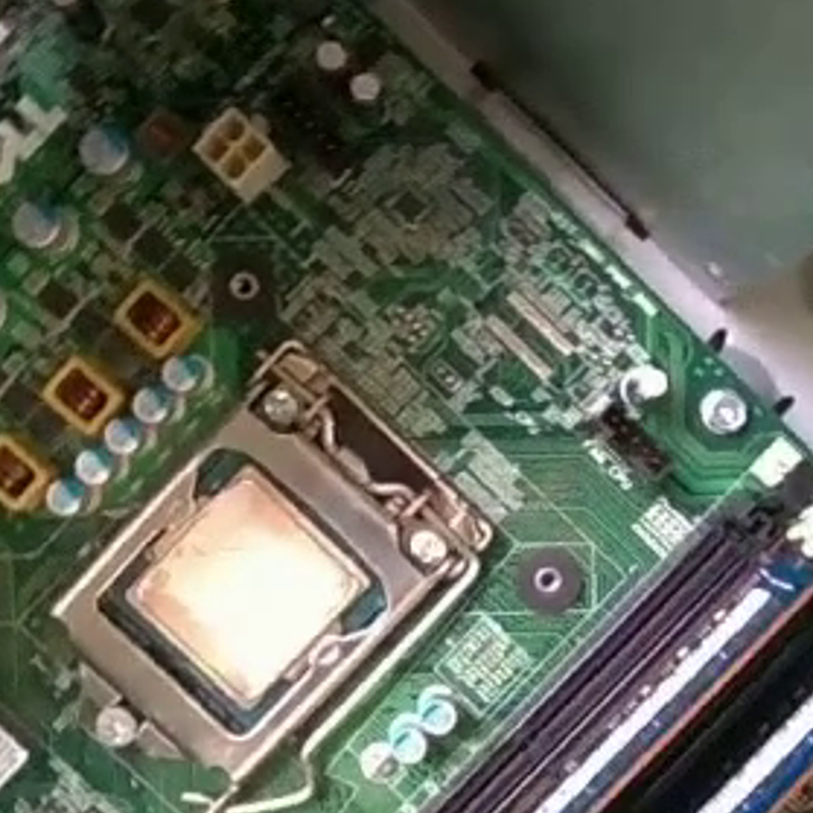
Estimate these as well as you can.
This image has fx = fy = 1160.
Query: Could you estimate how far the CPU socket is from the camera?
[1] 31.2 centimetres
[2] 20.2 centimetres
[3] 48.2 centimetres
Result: 2
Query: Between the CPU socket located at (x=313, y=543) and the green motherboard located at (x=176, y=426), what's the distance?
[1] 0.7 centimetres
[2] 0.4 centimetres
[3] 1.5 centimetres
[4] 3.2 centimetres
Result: 4
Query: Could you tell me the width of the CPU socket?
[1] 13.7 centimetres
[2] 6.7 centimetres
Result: 2
